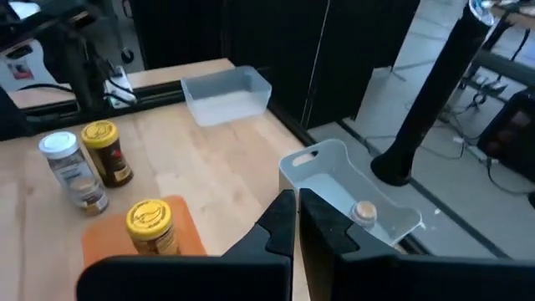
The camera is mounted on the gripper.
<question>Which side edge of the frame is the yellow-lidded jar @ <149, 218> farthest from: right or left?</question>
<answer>Right.</answer>
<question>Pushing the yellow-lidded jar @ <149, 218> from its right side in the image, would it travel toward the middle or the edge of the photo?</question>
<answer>The edge.</answer>
